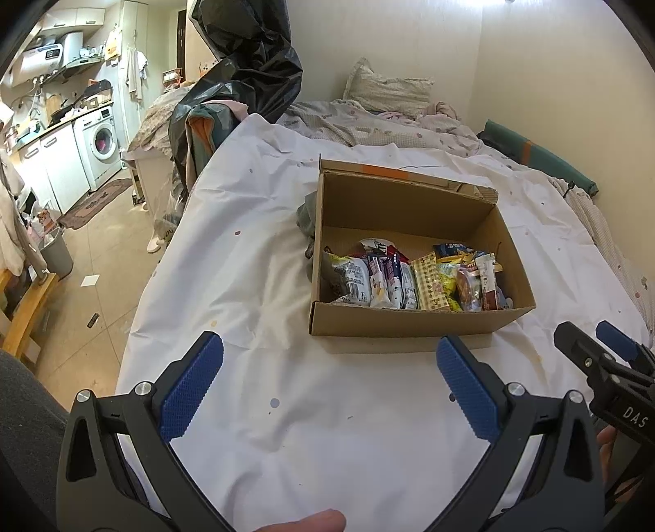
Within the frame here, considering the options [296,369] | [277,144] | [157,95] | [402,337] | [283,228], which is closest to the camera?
[296,369]

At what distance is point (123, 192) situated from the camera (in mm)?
1559

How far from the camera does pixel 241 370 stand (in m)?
0.238

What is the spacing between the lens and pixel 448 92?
4.419 ft

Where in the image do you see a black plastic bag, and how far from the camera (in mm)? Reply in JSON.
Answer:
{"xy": [245, 61], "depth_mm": 703}

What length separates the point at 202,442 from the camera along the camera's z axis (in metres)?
0.175

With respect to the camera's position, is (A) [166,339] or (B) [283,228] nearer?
(A) [166,339]

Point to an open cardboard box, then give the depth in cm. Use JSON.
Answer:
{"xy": [409, 322], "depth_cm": 24.5}

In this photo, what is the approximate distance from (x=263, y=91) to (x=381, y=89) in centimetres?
94.9

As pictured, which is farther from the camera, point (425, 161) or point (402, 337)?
point (425, 161)

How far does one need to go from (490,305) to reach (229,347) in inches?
12.30

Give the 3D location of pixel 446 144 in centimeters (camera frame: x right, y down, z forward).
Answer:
(50.4, -50.5, 90.9)

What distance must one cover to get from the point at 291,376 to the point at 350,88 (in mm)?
1597

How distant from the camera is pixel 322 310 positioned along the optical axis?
22.4 centimetres

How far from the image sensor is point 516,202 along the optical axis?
62.4cm

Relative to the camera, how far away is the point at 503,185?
2.207ft

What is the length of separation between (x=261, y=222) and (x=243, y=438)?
340mm

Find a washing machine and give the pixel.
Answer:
(100, 143)

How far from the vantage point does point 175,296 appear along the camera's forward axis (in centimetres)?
29.6

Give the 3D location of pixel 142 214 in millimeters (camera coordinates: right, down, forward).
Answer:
(-1224, -313, 1302)
